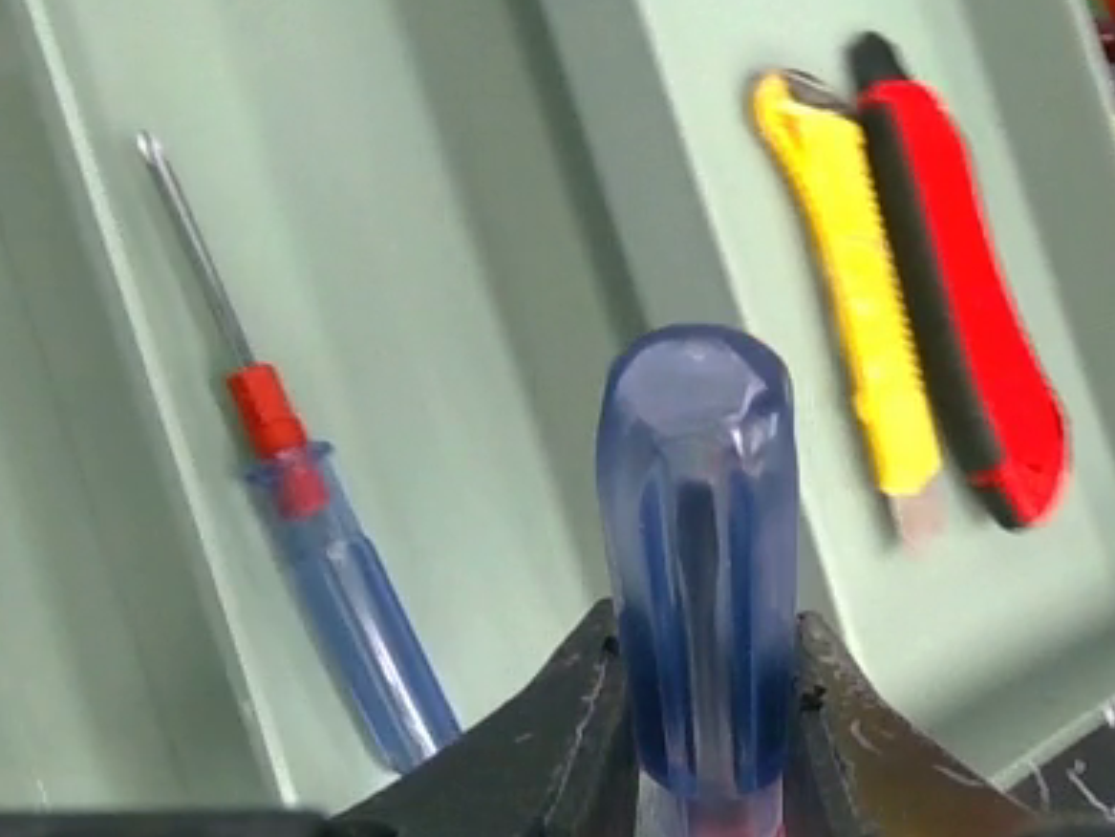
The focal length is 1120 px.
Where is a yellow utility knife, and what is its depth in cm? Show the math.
Position in the image: (806, 124)
Endpoints: (789, 72), (936, 512)
Apparent size = √((936 − 789)² + (512 − 72)²) = 464 px
Actual size ≈ 13.7 cm
Depth = focal length × actual size / apparent size = 1120 × 13.7 / 464 = 33.1 cm
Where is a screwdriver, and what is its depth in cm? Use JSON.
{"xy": [379, 663], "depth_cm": 30.0}
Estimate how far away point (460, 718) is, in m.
0.324
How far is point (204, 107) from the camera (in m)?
0.309
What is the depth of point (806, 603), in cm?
27.4
